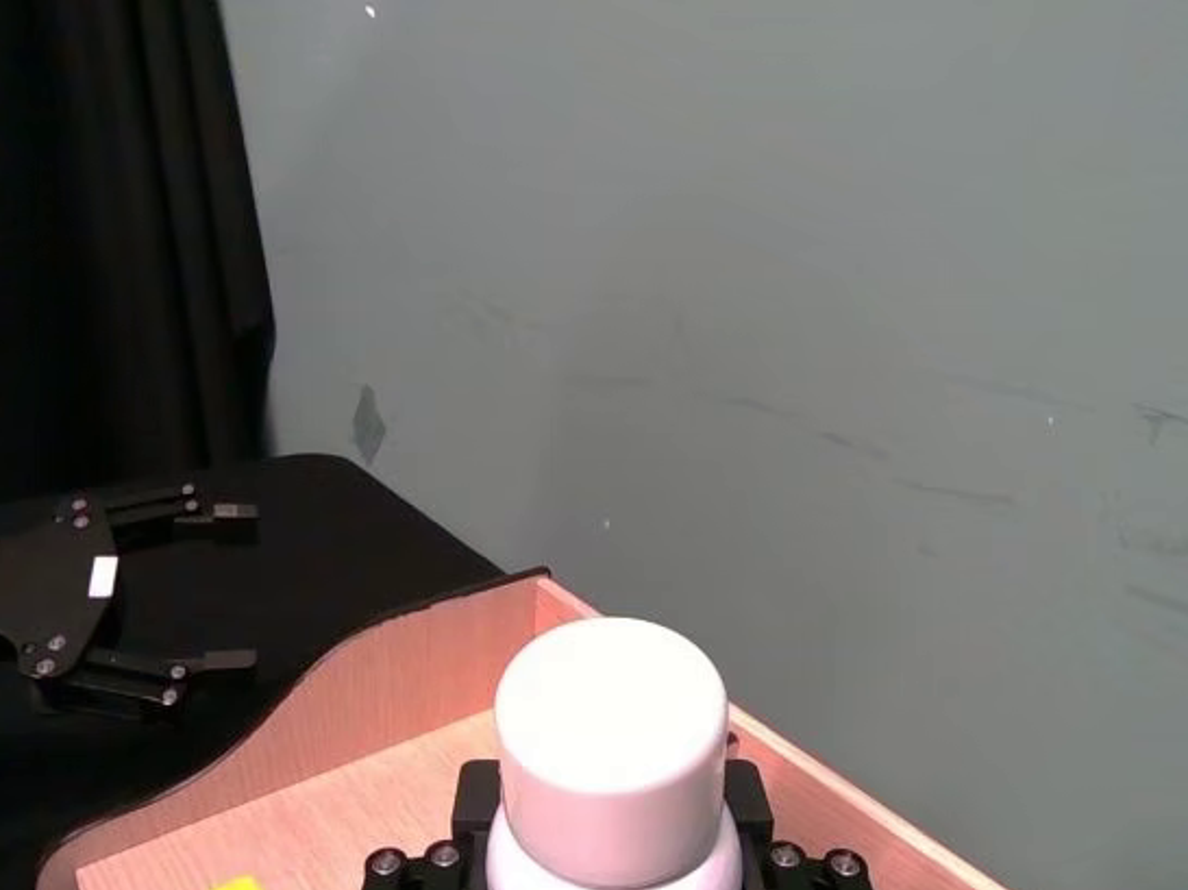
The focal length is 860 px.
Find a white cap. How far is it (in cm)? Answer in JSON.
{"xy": [610, 706], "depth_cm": 12.3}
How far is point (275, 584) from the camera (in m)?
0.602
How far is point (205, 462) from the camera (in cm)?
94.3
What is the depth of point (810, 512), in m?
0.403
